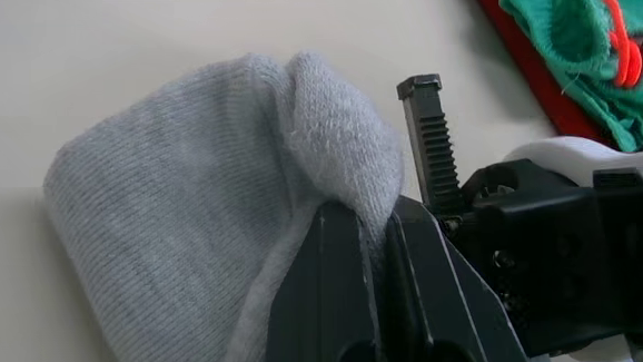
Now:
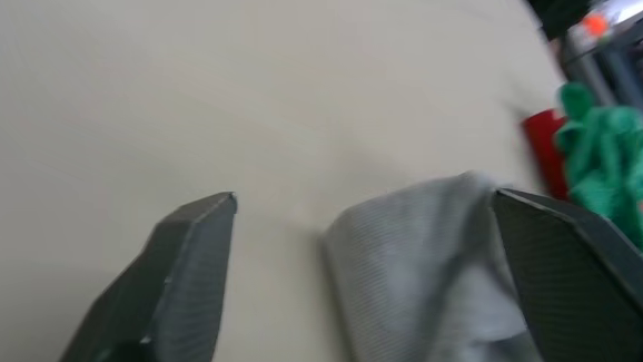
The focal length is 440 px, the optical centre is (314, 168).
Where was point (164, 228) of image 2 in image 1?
on the gripper
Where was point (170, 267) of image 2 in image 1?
on the gripper
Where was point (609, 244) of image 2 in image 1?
on the gripper
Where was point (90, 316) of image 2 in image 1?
on the gripper
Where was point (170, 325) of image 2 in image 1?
on the gripper
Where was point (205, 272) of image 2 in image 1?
on the gripper
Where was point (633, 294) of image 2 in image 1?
on the gripper
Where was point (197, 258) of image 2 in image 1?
on the gripper
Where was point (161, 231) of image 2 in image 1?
on the gripper
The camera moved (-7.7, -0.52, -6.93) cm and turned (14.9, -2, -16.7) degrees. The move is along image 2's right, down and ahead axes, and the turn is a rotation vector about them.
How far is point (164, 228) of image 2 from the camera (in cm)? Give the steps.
Same point in image 1: it moves with the camera, so can't triangulate
Depth by eye: about 7.4 cm
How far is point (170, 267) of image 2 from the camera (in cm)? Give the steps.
Same point in image 1: it moves with the camera, so can't triangulate
Depth by eye: about 6.5 cm
